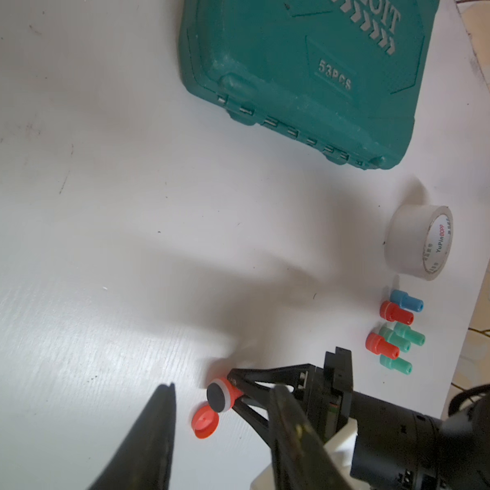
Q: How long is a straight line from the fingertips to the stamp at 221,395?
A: 17.6 cm
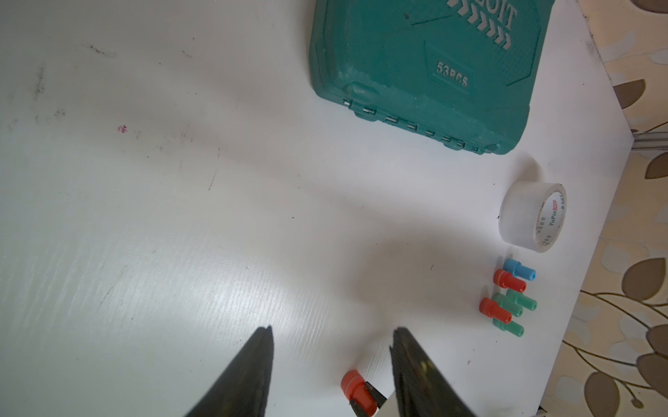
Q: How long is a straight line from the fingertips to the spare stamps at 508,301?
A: 41.6 cm
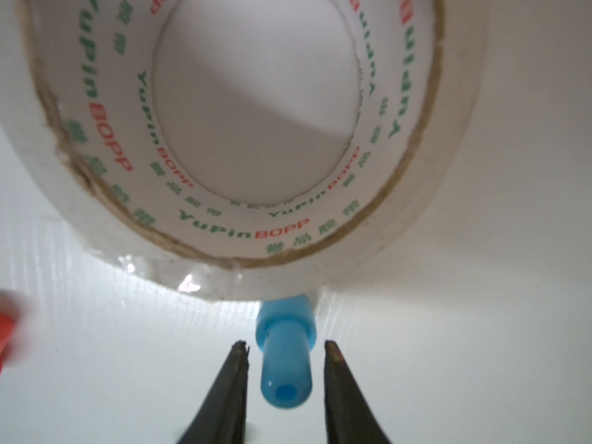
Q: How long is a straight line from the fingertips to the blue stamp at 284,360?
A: 1.6 cm
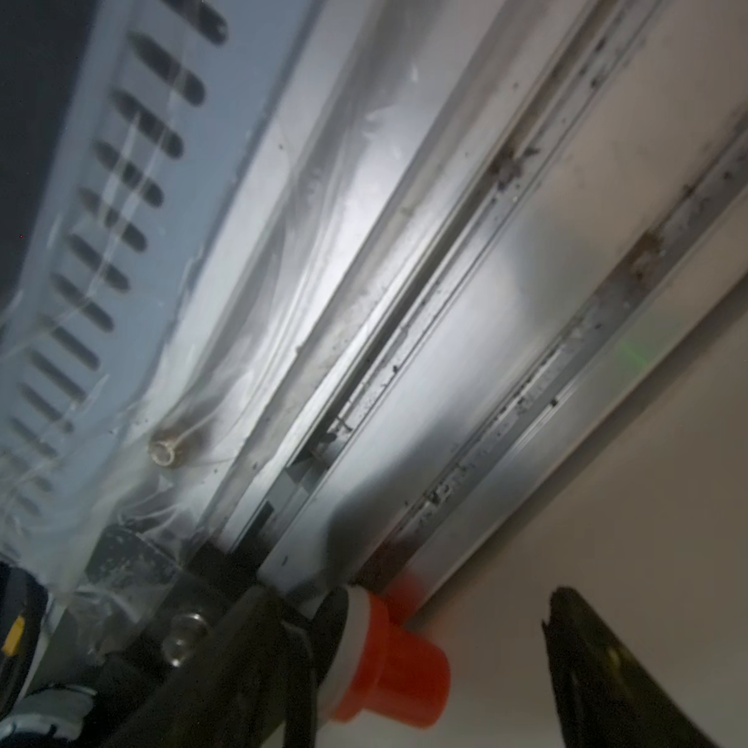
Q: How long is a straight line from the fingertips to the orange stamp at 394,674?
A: 1.6 cm
